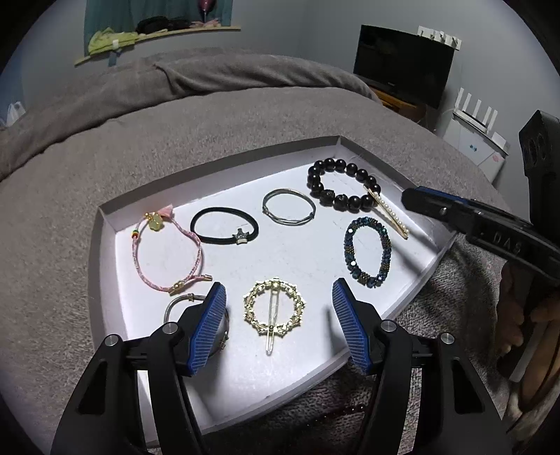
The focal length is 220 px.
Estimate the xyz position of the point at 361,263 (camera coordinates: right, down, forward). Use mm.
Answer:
(67, 26, 168)

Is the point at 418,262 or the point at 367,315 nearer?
the point at 367,315

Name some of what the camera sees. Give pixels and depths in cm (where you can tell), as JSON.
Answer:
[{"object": "shallow white tray", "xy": [116, 245], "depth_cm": 15.6}, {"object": "pearl hair clip", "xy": [388, 212], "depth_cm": 19.9}, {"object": "blue beaded bracelet", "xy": [367, 255]}, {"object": "grey bed", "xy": [105, 147], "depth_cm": 29.2}, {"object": "gold round hair pin", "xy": [273, 309], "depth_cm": 13.8}, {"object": "silver bangle", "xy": [181, 303]}]

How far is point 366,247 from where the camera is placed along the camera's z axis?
0.178 m

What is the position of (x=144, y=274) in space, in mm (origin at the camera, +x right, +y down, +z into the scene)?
(-107, 34, 144)

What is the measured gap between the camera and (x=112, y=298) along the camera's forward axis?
4.58 inches

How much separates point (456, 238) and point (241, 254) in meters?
0.241

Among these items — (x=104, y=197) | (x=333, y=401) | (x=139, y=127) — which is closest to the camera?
(x=333, y=401)

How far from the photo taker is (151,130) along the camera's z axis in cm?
32.7

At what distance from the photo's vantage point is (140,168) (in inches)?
9.58

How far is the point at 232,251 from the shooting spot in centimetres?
16.8

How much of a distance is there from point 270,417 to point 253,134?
348 millimetres

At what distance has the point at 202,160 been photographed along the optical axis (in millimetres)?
258

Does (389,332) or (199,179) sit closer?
(389,332)

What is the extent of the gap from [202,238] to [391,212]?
180 millimetres

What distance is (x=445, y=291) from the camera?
0.483 ft

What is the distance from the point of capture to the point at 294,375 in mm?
109

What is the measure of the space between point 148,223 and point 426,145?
537 mm
